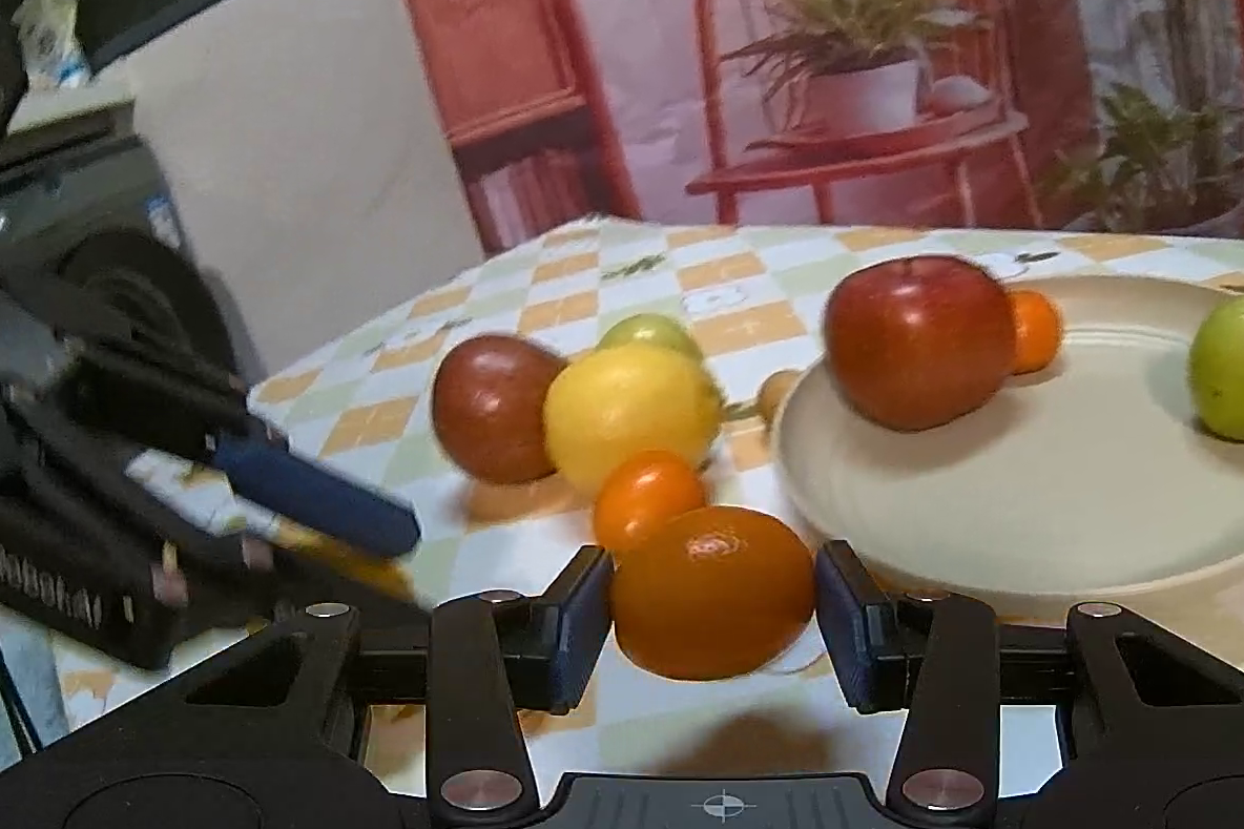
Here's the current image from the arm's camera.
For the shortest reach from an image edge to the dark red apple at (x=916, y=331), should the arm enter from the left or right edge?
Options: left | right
right
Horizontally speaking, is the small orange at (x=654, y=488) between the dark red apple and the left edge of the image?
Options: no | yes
yes
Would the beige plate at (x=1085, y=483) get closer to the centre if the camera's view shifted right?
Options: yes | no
yes
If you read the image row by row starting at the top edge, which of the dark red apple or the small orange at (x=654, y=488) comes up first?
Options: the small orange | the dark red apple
the dark red apple
